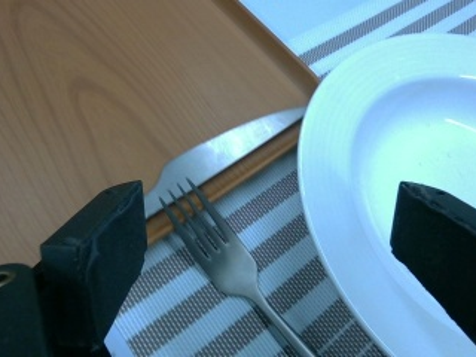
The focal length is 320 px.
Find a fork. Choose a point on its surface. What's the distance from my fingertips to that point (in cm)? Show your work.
Where the fingertips would meet: at (265, 196), depth ≈ 11.2 cm
Fork: at (216, 247), depth ≈ 16.6 cm
Forward = object depth − fingertip depth = 16.6 − 11.2 = 5.4 cm
Right of the fingertips ≈ -2.1 cm
Down from the fingertips ≈ 2.9 cm
Distance = √(forward² + right² + down²) = √(5.4² + (-2.1)² + 2.9²) = 6.5 cm
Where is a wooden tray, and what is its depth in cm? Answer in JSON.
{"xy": [79, 88], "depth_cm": 19.8}
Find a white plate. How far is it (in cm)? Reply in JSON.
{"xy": [432, 110], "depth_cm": 20.3}
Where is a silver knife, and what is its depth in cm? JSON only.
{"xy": [207, 159], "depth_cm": 18.0}
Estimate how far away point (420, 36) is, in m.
0.201
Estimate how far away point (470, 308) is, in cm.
7.1
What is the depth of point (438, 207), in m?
0.081
